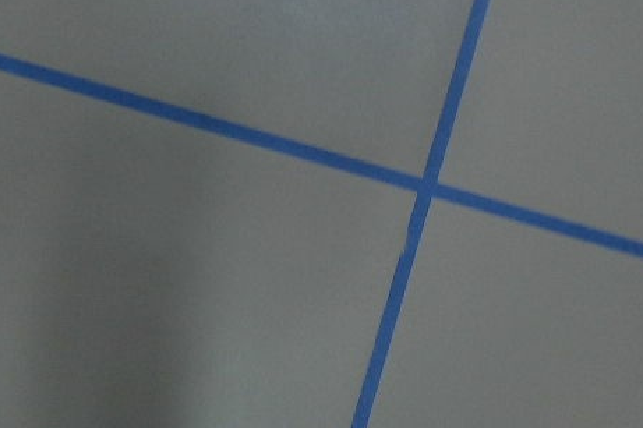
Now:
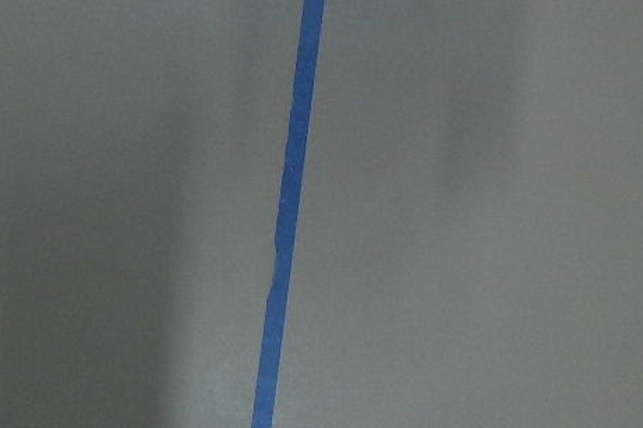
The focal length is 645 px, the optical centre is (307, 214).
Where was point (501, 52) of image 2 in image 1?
[534, 334]
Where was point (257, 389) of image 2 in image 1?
out of view
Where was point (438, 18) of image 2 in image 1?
[491, 303]
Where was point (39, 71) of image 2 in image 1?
[187, 302]
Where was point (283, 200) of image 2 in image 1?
[356, 425]
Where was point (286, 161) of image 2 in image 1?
[362, 395]
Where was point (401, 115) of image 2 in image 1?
[453, 371]
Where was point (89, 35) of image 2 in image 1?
[230, 280]
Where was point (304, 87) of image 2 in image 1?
[384, 340]
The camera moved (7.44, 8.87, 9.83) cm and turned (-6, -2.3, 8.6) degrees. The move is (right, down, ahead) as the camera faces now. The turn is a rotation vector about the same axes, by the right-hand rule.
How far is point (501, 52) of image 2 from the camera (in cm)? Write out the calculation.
Same point in image 1: (534, 334)
Lens distortion: small
Corrected for the turn = (534, 334) rotated by (6, 2.3, -8.6) degrees = (571, 230)
Disparity in y = 230 − 52 = 178 px
Pixels from centre = 230 − 214 = 16 px
Depth = (focal length × move down − pixels from centre × move ahead) ÷ disparity = (645 × 8.87 − 16 × 9.83) ÷ 178 = (5721.15 − 157.28) ÷ 178 = 5563.87 ÷ 178 = 31.3 cm
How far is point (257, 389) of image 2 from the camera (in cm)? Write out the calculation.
Same point in image 1: out of view, so can't triangulate
Depth by eye ≈ 32.1 cm
